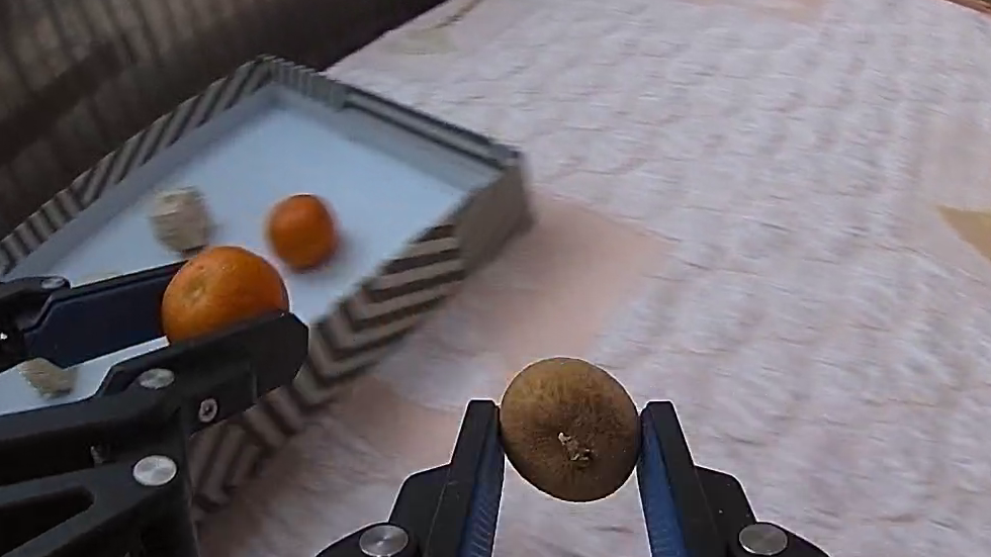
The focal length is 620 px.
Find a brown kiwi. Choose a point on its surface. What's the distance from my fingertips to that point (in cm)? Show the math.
Where the fingertips would meet: pixel (561, 436), depth ≈ 12.9 cm
Brown kiwi: pixel (566, 414), depth ≈ 10.9 cm
Ahead = object depth − fingertip depth = 10.9 − 12.9 = -2.0 cm
Right of the fingertips ≈ 0.1 cm
Down from the fingertips ≈ -1.0 cm
Distance = √(ahead² + right² + down²) = √((-2.0)² + 0.1² + (-1.0)²) = 2.2 cm
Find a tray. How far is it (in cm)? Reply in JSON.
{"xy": [421, 196], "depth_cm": 28.6}
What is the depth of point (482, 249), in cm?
24.6
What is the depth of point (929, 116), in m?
0.31
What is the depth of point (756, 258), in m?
0.24
